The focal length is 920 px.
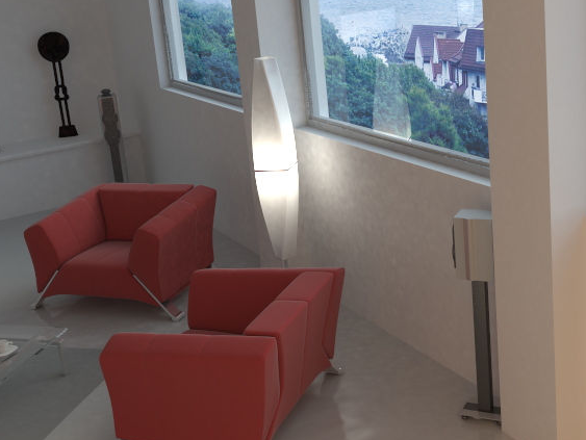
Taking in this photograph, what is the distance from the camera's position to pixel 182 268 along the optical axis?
6.74 metres

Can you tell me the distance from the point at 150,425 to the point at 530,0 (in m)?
2.73

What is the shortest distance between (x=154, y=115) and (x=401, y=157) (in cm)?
440

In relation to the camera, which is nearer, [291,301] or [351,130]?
[291,301]

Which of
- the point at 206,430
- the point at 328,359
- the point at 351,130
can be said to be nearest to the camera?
the point at 206,430

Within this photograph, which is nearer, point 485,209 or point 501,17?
point 501,17

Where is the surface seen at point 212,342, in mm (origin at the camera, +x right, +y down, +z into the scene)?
(-381, 582, 4423)

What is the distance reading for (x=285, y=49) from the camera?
6.37m

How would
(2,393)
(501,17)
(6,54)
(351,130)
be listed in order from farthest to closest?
(6,54) → (351,130) → (2,393) → (501,17)

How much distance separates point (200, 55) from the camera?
8.17m

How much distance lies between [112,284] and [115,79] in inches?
168

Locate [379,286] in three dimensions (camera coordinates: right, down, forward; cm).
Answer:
(55, 43, 597)

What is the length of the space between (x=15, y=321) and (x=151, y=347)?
2629 millimetres

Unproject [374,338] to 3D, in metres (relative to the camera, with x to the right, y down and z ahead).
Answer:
(0.52, 0.75, 5.93)

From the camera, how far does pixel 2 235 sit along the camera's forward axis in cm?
888

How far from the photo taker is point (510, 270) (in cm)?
439

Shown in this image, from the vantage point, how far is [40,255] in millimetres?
6748

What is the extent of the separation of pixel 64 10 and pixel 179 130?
2.25 metres

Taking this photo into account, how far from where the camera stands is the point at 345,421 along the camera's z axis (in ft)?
16.4

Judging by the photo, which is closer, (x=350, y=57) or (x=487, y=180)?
(x=487, y=180)

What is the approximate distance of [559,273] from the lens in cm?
415

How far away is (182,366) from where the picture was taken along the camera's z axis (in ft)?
14.5

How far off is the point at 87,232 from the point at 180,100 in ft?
6.42
